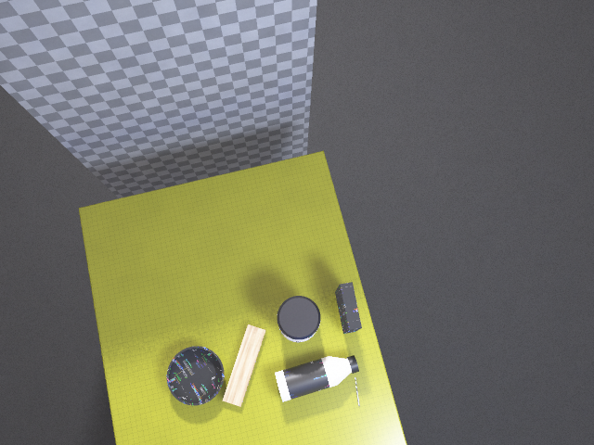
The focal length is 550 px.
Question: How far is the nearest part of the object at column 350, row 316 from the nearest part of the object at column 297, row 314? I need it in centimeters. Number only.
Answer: 4.2

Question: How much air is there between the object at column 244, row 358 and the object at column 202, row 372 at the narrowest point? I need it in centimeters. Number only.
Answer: 1.3

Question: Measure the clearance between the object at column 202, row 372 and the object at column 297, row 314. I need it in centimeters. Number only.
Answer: 11.8

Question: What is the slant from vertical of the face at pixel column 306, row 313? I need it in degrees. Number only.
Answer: 90

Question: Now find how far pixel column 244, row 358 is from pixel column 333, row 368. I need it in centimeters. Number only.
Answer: 16.5

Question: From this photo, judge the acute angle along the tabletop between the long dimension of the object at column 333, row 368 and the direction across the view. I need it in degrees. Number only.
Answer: 16

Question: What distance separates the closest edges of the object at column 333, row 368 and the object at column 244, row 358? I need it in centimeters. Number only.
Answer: 4.2

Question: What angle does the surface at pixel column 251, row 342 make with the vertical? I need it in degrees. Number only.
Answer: 90

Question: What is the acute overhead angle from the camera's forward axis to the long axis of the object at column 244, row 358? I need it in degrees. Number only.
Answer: 16

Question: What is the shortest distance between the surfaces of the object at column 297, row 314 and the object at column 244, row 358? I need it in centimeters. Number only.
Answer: 2.5

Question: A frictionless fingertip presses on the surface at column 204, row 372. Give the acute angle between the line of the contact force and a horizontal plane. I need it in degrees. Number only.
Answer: 90

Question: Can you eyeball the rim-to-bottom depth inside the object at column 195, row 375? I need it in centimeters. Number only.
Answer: 2.3

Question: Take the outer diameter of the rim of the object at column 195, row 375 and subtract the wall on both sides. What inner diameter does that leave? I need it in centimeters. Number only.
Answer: 9.5

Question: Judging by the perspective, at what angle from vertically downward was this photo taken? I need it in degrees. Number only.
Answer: 15

